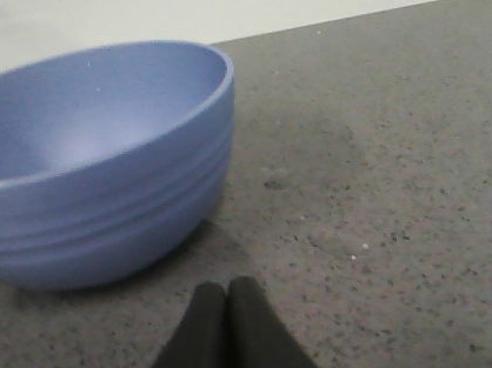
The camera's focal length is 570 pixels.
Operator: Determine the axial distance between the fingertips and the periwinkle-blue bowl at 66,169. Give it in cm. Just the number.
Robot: 7.1
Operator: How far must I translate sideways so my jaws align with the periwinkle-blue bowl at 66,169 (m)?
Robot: 0.051 left
